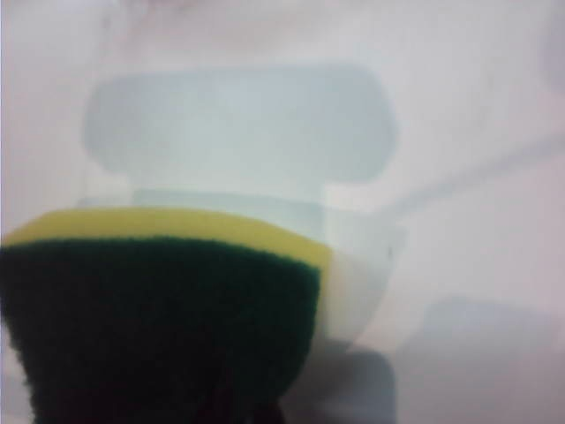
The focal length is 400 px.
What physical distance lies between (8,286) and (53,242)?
22mm

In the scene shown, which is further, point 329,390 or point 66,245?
point 66,245

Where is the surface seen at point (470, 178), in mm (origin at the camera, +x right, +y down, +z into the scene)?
(35, -6, 77)

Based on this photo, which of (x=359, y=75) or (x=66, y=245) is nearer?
(x=359, y=75)

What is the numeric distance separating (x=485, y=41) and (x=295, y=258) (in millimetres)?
56

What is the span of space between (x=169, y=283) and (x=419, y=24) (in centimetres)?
8.0

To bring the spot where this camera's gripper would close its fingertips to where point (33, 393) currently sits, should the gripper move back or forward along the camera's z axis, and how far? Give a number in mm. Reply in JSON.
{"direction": "forward", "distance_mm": 22}

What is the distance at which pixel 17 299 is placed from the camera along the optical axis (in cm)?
11.6

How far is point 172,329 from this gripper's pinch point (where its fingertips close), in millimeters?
21

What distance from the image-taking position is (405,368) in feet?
0.269

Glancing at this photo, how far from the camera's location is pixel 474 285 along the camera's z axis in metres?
0.077

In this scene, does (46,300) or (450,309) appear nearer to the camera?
(450,309)

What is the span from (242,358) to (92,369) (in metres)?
0.047

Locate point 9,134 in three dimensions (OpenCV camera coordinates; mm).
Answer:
(-77, -21, 112)

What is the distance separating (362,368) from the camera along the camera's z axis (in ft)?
0.278

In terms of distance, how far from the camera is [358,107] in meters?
0.082

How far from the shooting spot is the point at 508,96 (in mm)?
74

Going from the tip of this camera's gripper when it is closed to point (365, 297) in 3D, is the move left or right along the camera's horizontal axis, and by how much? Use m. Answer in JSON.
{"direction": "right", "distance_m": 0.025}

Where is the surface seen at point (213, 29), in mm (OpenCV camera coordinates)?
(-17, -41, 91)

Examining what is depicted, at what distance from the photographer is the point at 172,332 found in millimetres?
100

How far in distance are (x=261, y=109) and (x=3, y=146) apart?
0.078 meters

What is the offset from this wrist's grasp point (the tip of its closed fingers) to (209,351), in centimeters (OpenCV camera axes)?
(-1.0, -0.3, 0.1)

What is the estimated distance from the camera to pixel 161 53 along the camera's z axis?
9.6 centimetres

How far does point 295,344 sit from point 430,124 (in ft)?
0.180

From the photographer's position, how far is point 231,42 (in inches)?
3.55
